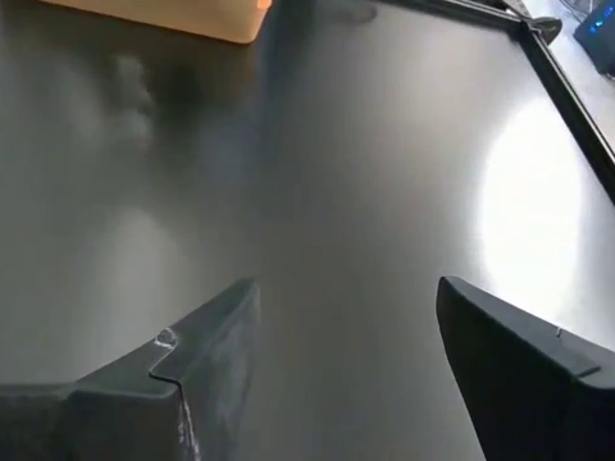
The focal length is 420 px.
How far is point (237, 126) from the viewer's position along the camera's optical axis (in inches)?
14.73

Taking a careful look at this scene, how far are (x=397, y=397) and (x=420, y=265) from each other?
0.114m

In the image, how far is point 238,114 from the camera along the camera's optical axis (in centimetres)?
38.2

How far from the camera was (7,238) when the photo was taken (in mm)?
264

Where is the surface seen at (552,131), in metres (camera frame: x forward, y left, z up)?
(0.541, -0.326, 0.132)

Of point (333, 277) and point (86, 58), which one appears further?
point (86, 58)

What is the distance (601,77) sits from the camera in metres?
2.720

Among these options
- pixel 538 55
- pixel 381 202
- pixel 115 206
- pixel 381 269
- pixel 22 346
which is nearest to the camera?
pixel 22 346

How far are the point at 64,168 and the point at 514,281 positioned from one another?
383 millimetres

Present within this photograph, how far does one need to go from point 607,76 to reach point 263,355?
343.7 centimetres

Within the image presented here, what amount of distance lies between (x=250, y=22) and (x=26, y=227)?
27.8 centimetres

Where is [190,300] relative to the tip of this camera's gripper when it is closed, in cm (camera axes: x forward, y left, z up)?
(17.0, 9.1, -2.9)

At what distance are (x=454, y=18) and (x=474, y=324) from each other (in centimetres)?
67.1

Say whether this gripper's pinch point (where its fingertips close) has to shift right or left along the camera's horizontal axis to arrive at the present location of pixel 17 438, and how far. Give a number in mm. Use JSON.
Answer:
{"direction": "left", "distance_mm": 38}

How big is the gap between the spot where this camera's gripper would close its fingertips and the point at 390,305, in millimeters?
223

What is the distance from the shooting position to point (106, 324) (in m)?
0.256

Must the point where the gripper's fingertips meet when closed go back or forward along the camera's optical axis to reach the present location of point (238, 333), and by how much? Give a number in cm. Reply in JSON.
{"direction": "back", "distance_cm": 2.6}

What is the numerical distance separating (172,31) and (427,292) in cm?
35.0

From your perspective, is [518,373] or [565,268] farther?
[565,268]

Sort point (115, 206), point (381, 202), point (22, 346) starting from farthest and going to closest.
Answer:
point (381, 202) → point (115, 206) → point (22, 346)

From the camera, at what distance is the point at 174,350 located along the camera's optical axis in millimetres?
68

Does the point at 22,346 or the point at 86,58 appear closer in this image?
the point at 22,346

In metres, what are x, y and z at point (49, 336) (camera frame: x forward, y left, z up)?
(0.243, 0.149, -0.061)

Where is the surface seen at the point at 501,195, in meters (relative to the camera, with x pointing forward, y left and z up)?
(0.437, -0.207, 0.038)

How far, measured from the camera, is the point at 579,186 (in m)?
0.493

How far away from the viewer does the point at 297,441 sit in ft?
0.828

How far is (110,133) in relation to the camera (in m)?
0.329
